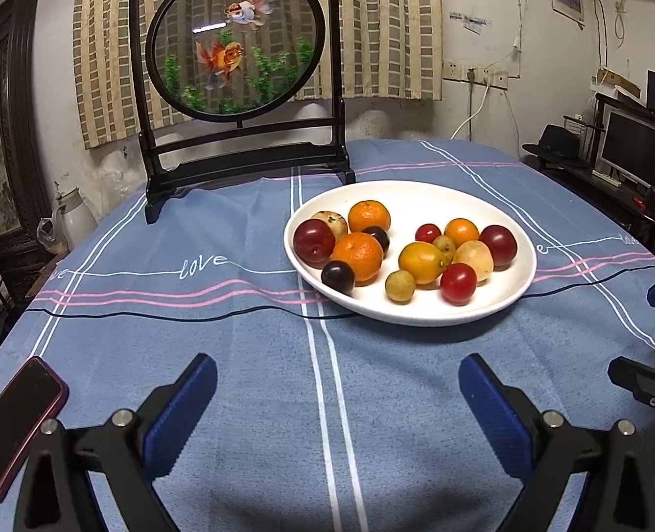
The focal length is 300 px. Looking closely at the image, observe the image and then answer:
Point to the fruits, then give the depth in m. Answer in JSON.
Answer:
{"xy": [420, 263], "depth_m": 0.240}

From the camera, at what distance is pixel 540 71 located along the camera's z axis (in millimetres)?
925

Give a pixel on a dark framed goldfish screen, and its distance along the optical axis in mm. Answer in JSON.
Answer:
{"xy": [237, 47], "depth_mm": 377}

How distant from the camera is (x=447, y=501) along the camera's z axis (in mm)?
115

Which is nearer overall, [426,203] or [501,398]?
[501,398]

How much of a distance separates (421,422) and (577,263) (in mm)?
275

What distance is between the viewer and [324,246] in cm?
26.6

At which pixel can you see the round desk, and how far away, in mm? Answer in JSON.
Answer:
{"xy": [239, 351], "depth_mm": 216}

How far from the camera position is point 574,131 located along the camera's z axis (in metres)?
0.983

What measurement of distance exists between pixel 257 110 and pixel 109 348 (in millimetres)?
411

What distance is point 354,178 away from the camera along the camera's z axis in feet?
1.566

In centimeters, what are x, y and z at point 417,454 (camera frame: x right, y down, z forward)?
(5.2, 10.9, 14.4)

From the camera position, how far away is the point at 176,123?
0.902 metres

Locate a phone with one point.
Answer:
(13, 428)

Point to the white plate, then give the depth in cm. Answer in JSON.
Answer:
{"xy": [508, 296], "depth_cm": 21.0}

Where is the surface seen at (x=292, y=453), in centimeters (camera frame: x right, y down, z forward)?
(-2.1, 10.8, 14.9)

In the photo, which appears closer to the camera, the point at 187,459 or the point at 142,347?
the point at 187,459

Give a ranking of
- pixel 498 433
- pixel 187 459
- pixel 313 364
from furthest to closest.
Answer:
pixel 313 364, pixel 187 459, pixel 498 433

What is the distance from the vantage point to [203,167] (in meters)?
0.482

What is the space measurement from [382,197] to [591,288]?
0.285 m

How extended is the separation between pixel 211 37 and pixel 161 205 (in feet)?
0.984

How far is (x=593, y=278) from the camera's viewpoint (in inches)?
9.52
